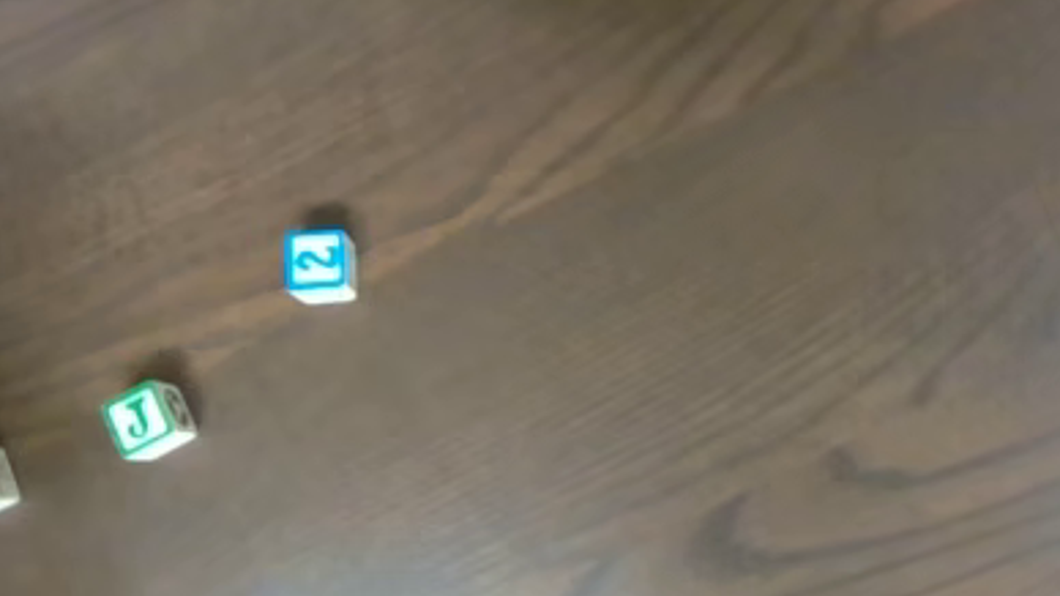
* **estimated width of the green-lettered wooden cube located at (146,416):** 4 cm
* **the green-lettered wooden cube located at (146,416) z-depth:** 43 cm
